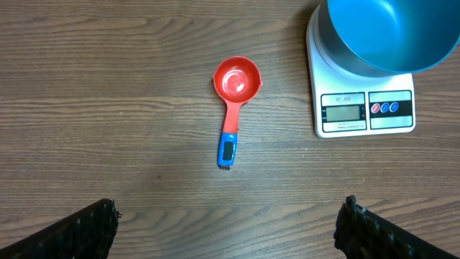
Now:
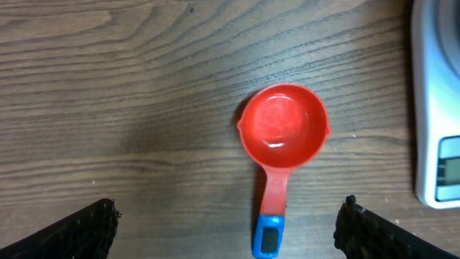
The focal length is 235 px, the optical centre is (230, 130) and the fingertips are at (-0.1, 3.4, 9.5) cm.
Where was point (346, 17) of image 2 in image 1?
[274, 34]
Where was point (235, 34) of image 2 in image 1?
[215, 37]
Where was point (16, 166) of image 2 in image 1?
[73, 99]
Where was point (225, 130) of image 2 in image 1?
[205, 87]
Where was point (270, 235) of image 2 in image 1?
[228, 147]
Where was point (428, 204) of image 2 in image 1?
[320, 135]
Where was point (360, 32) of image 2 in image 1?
[281, 42]
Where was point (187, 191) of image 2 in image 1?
[179, 122]
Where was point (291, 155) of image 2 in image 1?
[241, 96]
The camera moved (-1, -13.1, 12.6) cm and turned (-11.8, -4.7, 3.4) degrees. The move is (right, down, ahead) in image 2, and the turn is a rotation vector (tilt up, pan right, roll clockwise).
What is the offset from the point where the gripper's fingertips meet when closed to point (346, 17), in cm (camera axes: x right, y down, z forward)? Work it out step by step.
Same point in image 1: (274, 34)
Lens distortion: small
Without the rotation = (274, 34) rotated by (11.8, 4.7, -3.4) degrees = (293, -35)
Parallax in x = 293 - 346 = -53 px
Pixels from centre = 293 - 230 = 63 px
Depth = (focal length * move right - pixels from centre * move ahead) / parallax = (235 * (-1) - 63 * 12.6) / (-53) = (-235 - 793.8) / (-53) = -1028.8 / (-53) = 19.4 cm
Right of the camera = (x - centre x) * depth / focal length = (346 - 230) * 19.4 / 235 = 9.6 cm
Down from the camera = (y - centre y) * depth / focal length = (17 - 130) * 19.4 / 235 = -9.3 cm
From the fingertips = (right, down, depth) - fingertips = (9.6, -9.3, 19.4) - (-0.1, 3.4, 9.5) = (9.7, -12.7, 9.9) cm
Between the fingers? no
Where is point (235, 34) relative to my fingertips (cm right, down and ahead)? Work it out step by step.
Same point in image 1: (215, 37)
Lens distortion: small
Without the rotation = (215, 37) rotated by (11.8, 4.7, -3.4) degrees = (226, -24)
Parallax in y = -24 - 34 = -58 px
Pixels from centre = -24 - 130 = -154 px
Depth = (focal length * move down - pixels from centre * move ahead) / parallax = (235 * (-13.1) - (-154) * 12.6) / (-58) = (-3078.5 - (-1940.4)) / (-58) = -1138.1 / (-58) = 19.6 cm
Right of the camera = (x - centre x) * depth / focal length = (235 - 230) * 19.6 / 235 = 0.4 cm
Down from the camera = (y - centre y) * depth / focal length = (34 - 130) * 19.6 / 235 = -8.0 cm
From the fingertips = (right, down, depth) - fingertips = (0.4, -8.0, 19.6) - (-0.1, 3.4, 9.5) = (0.5, -11.4, 10.1) cm
Between the fingers? no
